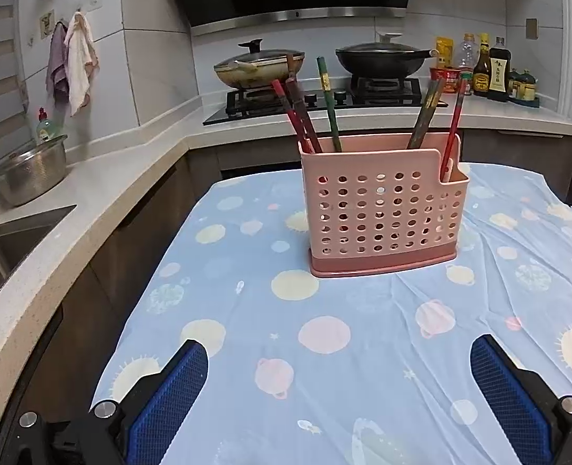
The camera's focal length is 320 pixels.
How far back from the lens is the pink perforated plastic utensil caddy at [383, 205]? 0.320 meters, roughly.
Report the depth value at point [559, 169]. Estimated at 0.825 meters.
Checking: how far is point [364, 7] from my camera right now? That's 1.051 meters.
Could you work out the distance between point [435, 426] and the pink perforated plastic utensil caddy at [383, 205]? It's about 0.217 meters.
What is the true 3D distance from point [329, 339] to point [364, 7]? Straight line: 1.290 meters.
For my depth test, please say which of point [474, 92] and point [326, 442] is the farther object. Point [474, 92], by depth.
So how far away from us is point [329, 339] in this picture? Depth: 0.292 meters.
